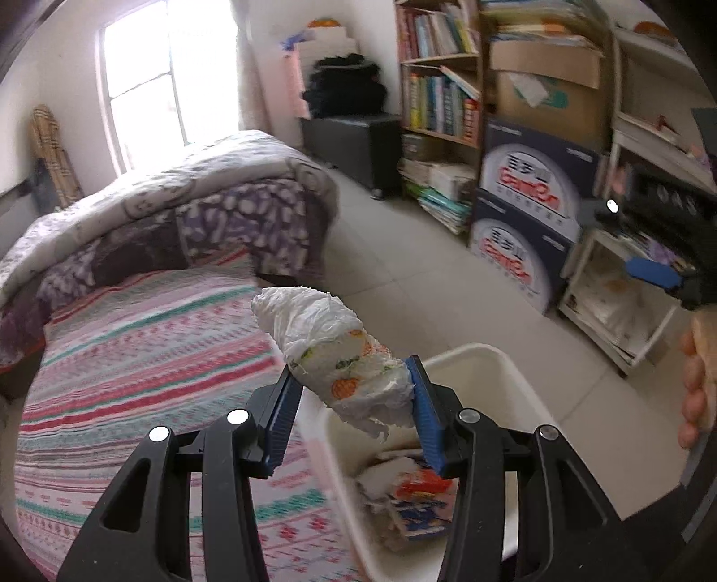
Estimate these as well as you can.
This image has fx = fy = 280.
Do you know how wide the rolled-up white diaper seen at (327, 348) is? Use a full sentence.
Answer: For the rolled-up white diaper seen at (327, 348), the width is 3.2 centimeters.
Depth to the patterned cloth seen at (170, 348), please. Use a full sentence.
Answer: From the lens, the patterned cloth seen at (170, 348) is about 32.3 centimeters away.
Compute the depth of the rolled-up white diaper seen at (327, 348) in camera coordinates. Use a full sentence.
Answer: Seen from the camera, the rolled-up white diaper seen at (327, 348) lies at a depth of 10.0 centimeters.
